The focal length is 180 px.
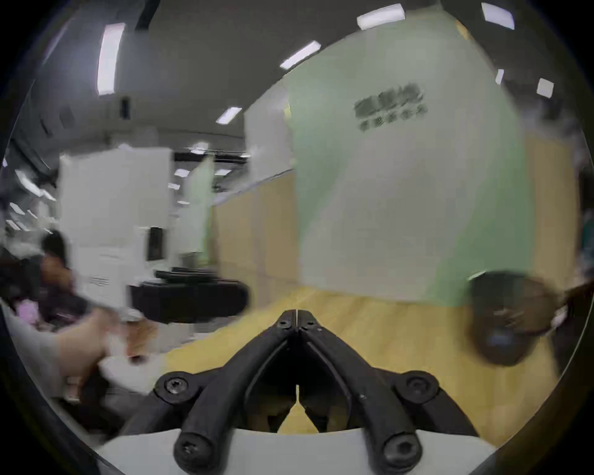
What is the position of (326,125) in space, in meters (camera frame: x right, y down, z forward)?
(0.141, -0.548, 0.736)

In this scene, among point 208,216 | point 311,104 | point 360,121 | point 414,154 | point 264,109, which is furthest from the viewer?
point 208,216

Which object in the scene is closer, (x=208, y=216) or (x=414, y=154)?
(x=414, y=154)

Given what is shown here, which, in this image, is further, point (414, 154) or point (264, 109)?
point (264, 109)

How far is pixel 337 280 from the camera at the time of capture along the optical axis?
829 millimetres

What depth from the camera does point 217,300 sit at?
145 mm

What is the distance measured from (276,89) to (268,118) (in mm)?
227

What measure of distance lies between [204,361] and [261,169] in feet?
3.575

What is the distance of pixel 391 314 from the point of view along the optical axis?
1.838ft

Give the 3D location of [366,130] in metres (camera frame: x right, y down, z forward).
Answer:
(0.293, -0.458, 0.619)

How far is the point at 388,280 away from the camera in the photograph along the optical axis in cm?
66.6

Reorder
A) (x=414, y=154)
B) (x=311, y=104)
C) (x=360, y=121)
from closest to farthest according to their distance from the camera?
(x=414, y=154), (x=360, y=121), (x=311, y=104)

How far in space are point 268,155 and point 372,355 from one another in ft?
3.771

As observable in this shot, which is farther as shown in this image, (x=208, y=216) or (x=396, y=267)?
(x=208, y=216)

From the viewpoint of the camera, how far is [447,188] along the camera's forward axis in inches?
18.06

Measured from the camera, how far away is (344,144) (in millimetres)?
701

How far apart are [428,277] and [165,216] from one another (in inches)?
75.79

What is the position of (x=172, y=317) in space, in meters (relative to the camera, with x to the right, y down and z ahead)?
(-0.111, 0.071, 0.120)

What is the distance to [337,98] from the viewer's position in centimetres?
66.0

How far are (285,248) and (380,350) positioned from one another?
0.754 meters

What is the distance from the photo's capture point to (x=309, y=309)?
0.713 metres

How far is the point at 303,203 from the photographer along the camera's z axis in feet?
2.965

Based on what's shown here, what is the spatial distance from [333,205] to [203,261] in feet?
5.831
